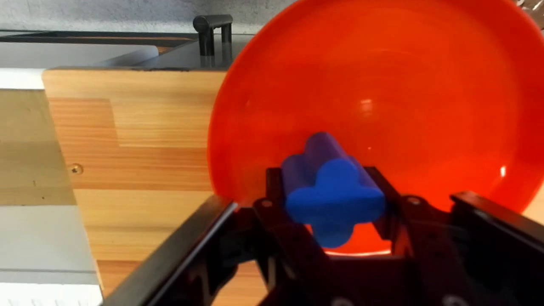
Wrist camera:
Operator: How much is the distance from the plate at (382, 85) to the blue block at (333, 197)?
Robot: Approx. 2.9 in
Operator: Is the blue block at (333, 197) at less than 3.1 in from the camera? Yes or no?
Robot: No
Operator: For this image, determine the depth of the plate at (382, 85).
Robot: Approx. 6.7 in
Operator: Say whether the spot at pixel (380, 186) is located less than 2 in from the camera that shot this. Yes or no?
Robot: No
